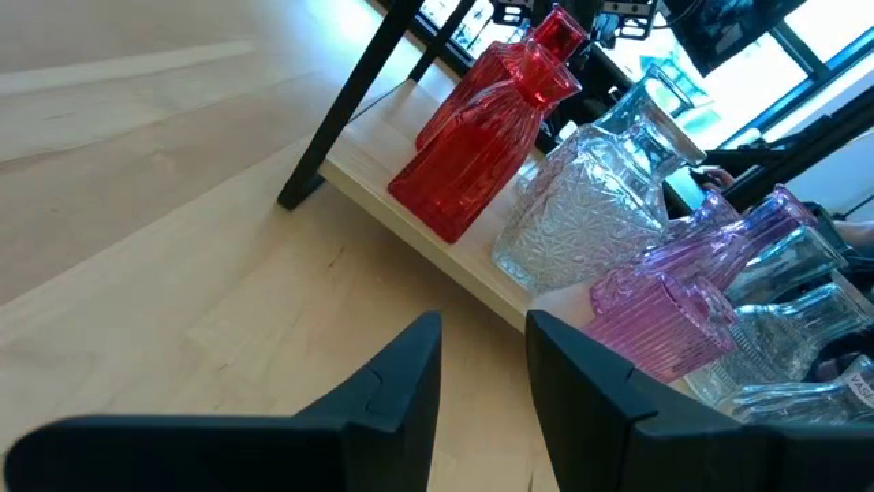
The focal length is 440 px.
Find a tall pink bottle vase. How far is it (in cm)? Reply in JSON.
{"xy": [663, 330], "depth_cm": 26.4}
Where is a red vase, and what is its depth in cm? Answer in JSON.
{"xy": [469, 161], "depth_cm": 24.3}
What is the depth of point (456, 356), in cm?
27.7
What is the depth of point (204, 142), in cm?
25.4
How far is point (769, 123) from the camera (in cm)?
311.0
